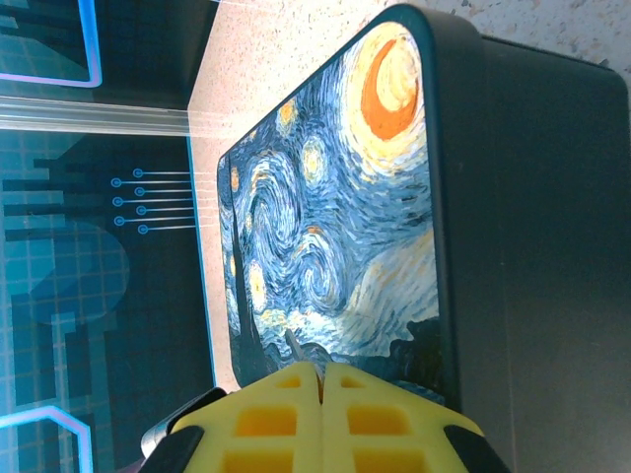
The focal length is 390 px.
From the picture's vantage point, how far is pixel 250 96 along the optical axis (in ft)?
1.28

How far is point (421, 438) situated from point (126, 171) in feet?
2.56

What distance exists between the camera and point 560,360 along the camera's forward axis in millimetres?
89

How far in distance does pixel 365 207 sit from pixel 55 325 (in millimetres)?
718

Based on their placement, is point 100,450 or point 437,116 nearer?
point 437,116

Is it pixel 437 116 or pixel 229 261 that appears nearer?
pixel 437 116

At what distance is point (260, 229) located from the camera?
0.16 metres

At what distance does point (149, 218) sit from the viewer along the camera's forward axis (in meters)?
0.73

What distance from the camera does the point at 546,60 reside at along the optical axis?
0.09 m

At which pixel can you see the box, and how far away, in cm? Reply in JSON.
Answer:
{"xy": [335, 227], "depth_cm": 11.0}

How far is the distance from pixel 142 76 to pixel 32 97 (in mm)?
193

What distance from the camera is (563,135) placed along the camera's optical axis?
9.2 cm

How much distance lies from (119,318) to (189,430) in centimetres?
70.9

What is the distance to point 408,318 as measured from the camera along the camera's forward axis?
0.09 meters

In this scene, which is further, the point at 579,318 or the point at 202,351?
the point at 202,351

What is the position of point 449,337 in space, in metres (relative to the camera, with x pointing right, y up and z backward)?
(0.026, -0.019, -0.075)

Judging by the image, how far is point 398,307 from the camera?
0.09m

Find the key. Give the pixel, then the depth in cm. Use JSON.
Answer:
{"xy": [293, 345], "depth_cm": 14.5}

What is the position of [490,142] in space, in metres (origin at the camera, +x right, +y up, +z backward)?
(0.036, 0.021, -0.080)
